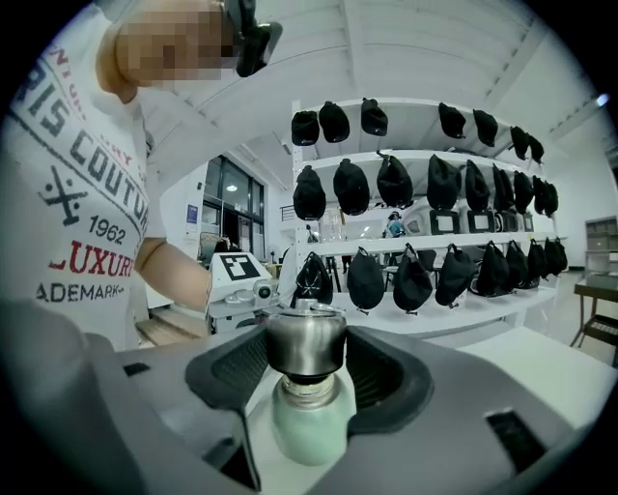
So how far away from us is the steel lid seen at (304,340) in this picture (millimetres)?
The steel lid seen at (304,340) lies at roughly 90mm from the camera.

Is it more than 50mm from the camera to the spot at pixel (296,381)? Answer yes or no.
Yes.

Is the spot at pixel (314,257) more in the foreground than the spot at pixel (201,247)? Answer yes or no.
Yes.

